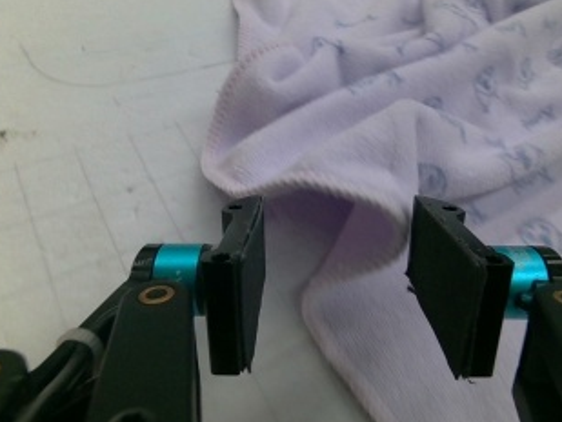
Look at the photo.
Query: How far is point [211, 233] to point [270, 350]? Answer in m. Format: JSON
Result: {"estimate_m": 0.045}
Query: In the actual world, point [39, 79] is how far from point [495, 191]? Answer in m. Format: JSON
Result: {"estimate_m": 0.192}
Query: So how far away from us is point [39, 79] in this picture? Answer in m. Format: JSON
Result: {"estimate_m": 0.169}
Query: What's the camera depth reading for point [270, 350]? Answer in m. Format: JSON
Result: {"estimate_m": 0.119}
Query: Between point [211, 233] and point [86, 88], which is nearer the lens? Format: JSON
Result: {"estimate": "point [211, 233]"}
